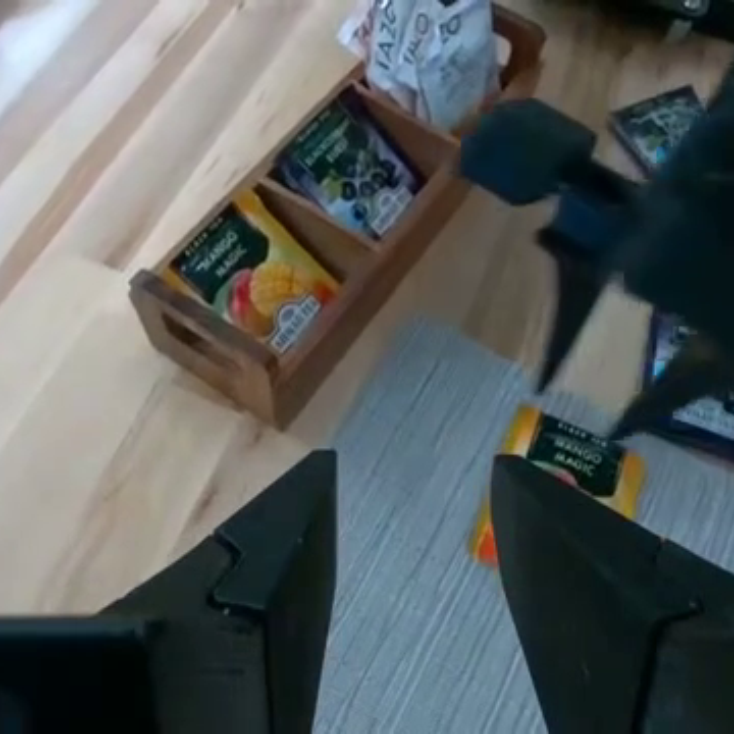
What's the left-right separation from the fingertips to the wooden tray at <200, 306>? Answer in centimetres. 7.8 cm left, more or less.
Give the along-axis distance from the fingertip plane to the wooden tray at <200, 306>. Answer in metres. 0.163 m from the fingertips.
